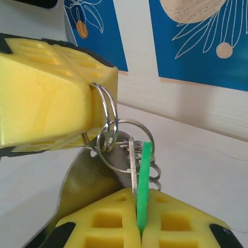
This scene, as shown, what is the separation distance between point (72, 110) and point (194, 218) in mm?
52

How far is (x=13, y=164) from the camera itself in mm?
635

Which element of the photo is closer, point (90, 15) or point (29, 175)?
point (29, 175)

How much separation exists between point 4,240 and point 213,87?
57.0 centimetres

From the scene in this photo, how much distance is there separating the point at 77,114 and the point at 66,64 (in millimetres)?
27

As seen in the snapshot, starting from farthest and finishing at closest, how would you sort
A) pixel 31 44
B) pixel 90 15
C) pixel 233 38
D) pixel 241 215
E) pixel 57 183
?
pixel 90 15
pixel 57 183
pixel 233 38
pixel 241 215
pixel 31 44

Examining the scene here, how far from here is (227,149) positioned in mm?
492

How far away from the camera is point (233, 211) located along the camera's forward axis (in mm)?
369

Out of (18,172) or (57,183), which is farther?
(18,172)

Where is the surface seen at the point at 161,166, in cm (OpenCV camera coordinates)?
(9.0, 10.2, 50.1)

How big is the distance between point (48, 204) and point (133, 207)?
47.3 centimetres

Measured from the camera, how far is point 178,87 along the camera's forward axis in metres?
0.58

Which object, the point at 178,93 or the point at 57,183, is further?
the point at 178,93

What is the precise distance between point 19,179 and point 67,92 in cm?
59.3

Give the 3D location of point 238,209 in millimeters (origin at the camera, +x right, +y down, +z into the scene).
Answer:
(213, 160, 369)

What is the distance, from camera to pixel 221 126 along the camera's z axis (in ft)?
1.79

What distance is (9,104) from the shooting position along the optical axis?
7.2 centimetres

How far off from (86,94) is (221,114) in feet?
1.74

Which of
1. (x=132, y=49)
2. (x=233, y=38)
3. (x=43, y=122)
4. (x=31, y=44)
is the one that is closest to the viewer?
(x=43, y=122)

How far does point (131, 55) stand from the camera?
0.64 m

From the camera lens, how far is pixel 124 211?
2.80 inches

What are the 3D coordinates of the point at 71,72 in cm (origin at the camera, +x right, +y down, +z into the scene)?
(-1.8, -1.8, 7.5)

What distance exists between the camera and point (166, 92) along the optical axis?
0.62 meters
